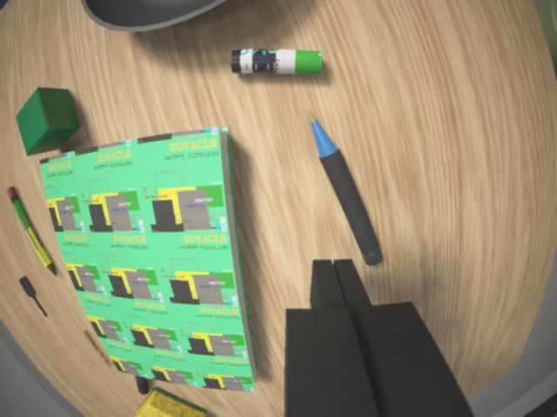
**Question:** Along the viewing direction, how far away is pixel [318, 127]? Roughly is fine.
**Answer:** I'd estimate 137 millimeters.

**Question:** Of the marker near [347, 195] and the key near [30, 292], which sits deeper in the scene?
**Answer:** That's the key.

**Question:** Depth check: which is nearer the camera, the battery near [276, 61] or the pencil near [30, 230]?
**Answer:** The battery, it seems.

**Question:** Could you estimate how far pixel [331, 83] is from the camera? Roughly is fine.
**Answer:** It's roughly 138 millimeters from the lens.

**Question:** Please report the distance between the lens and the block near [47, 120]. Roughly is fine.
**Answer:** I'd estimate 112 millimeters.

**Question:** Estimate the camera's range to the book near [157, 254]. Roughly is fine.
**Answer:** The camera is 147 millimeters from the book near [157, 254].

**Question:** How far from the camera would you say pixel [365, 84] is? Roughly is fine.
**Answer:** The depth is 137 millimeters.

